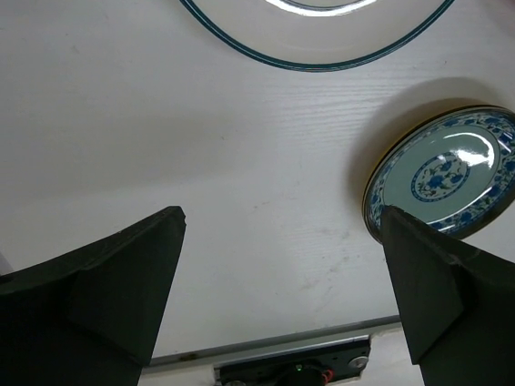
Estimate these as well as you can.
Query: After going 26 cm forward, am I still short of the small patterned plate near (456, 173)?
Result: no
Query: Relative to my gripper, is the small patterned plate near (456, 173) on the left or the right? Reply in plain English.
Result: In the photo, the small patterned plate near (456, 173) is found to the right of the gripper.
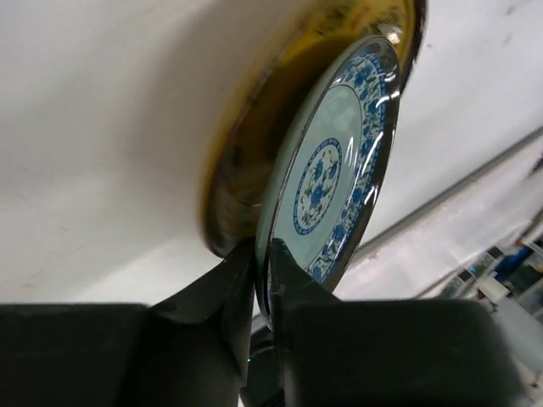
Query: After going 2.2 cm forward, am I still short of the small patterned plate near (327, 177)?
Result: yes
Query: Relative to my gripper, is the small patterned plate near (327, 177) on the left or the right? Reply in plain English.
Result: In the photo, the small patterned plate near (327, 177) is found to the right of the gripper.
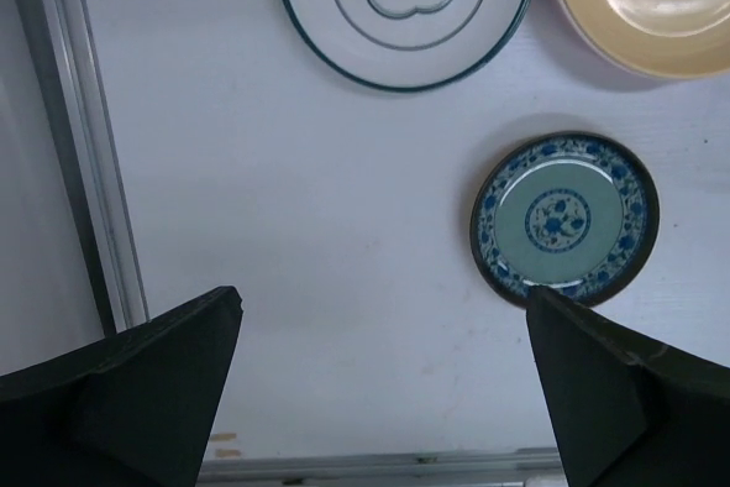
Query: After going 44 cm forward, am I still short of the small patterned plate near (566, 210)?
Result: no
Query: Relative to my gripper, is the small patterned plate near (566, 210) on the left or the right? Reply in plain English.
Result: In the photo, the small patterned plate near (566, 210) is found to the right of the gripper.
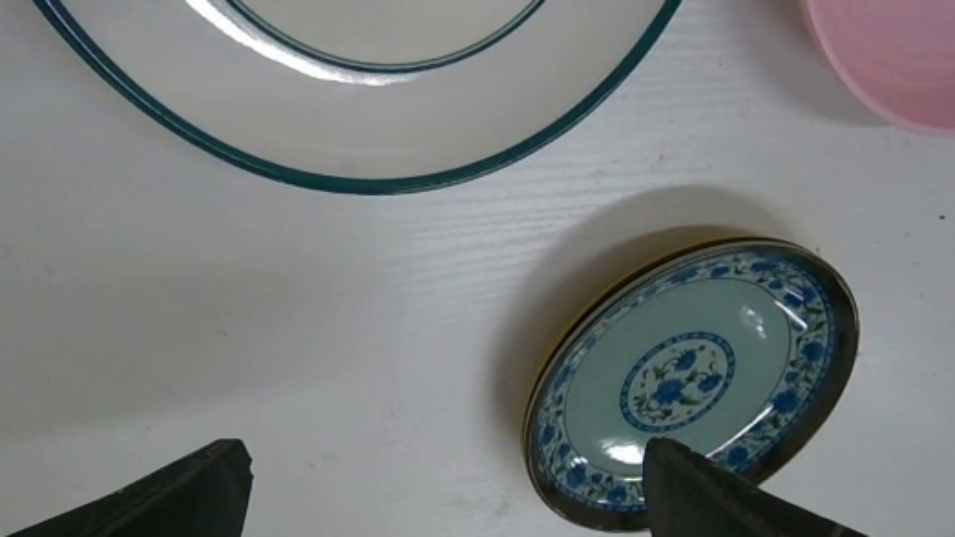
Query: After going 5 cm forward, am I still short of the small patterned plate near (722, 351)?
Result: yes
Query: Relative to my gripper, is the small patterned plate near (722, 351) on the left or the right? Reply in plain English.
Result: In the photo, the small patterned plate near (722, 351) is found to the right of the gripper.
